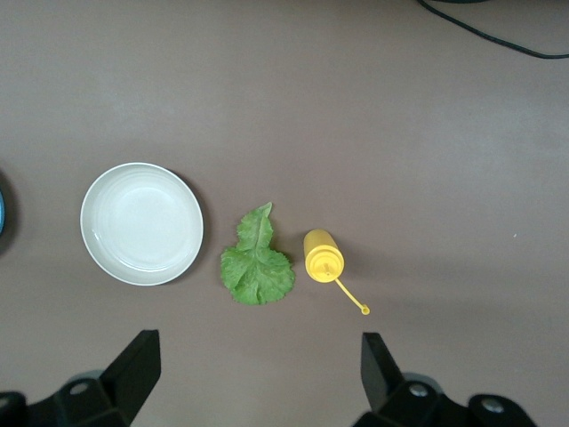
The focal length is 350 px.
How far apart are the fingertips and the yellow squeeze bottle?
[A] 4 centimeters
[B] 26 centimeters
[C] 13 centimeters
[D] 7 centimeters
[B]
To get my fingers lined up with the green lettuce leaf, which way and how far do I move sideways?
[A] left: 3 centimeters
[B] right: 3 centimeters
[A]
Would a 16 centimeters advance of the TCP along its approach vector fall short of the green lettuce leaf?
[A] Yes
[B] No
[A]
